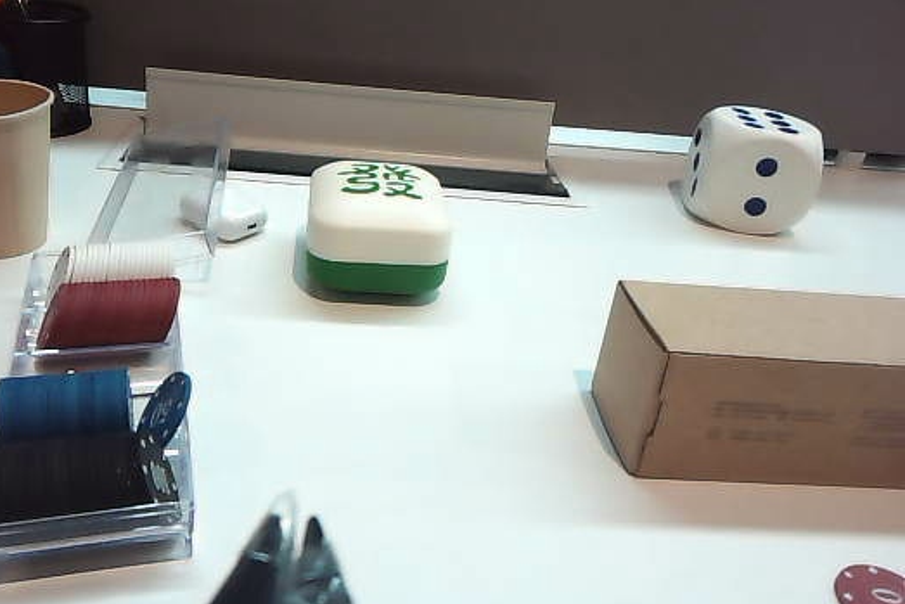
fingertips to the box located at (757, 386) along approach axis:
0.202 m
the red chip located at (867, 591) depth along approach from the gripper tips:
0.139 m
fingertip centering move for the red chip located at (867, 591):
0.205 m right and 0.193 m down
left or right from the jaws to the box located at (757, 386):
right
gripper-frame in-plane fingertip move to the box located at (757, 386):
0.175 m right and 0.143 m down
